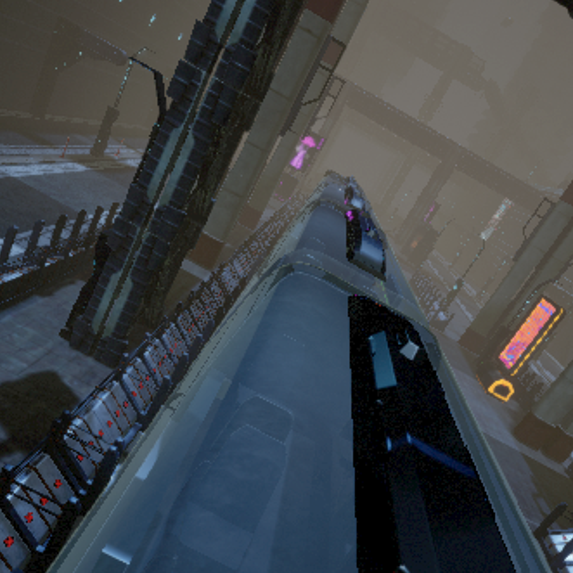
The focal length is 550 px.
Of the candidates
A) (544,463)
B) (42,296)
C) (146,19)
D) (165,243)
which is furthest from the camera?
(146,19)

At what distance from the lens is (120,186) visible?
25853mm

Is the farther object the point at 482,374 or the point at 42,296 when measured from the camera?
the point at 482,374

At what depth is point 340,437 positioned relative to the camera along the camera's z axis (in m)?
5.82

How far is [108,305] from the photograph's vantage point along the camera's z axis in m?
11.2

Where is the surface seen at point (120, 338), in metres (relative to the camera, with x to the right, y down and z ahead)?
(-3.48, 1.14, 11.40)

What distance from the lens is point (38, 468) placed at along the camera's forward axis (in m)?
7.09

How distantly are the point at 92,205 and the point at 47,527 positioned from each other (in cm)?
1624

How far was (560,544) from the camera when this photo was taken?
13690 mm

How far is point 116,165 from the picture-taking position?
96.2 feet

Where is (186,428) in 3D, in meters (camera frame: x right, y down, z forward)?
(-0.57, 0.81, 3.00)

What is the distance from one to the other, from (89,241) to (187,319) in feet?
11.1

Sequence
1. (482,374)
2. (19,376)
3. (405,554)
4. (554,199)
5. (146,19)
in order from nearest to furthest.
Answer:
1. (405,554)
2. (19,376)
3. (482,374)
4. (146,19)
5. (554,199)

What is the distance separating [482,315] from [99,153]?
22.0 meters

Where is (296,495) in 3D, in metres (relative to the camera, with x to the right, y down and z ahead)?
(0.10, 2.11, 5.29)

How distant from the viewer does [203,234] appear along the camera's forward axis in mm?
20681

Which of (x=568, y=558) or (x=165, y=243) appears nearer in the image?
(x=165, y=243)

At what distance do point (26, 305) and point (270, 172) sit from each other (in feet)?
65.1

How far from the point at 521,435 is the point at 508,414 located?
113 inches

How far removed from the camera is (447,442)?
8.82ft

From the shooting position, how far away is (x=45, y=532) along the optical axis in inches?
263

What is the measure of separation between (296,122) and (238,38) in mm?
20268

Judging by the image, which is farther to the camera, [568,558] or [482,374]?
[482,374]
